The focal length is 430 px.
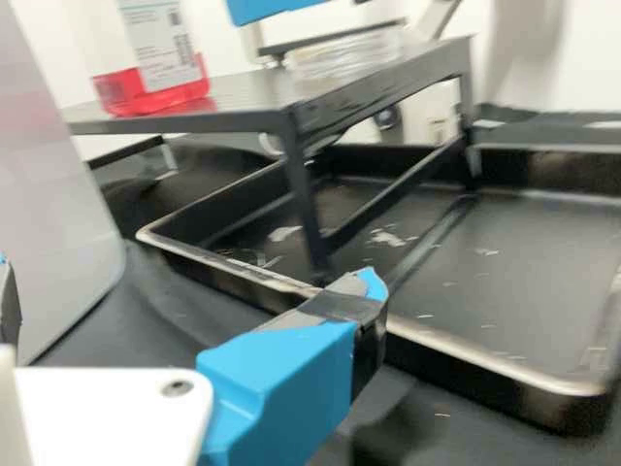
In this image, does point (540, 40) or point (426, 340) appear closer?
point (426, 340)

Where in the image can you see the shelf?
(272, 96)

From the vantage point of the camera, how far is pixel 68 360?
0.333 metres

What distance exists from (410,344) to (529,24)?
641 millimetres

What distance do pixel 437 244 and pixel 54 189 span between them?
32.7 cm

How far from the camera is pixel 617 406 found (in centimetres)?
21.0

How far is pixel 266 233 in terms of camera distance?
46.8cm

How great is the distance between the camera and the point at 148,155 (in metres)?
0.836

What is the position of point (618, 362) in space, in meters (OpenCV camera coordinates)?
(0.125, 0.052, 0.177)

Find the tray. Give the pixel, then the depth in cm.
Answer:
[484,261], 34.1 cm

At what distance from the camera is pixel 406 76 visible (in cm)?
30.4

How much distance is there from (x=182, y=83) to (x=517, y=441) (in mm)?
328

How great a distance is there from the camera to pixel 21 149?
345 mm

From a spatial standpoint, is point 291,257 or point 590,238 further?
point 291,257

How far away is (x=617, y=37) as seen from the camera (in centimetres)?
60.7

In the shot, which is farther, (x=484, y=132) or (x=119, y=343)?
(x=484, y=132)

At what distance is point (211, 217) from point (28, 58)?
20.9 centimetres

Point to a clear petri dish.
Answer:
(344, 54)

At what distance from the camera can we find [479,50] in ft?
2.365

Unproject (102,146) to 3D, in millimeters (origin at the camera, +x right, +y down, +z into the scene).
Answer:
(-364, -156, 775)
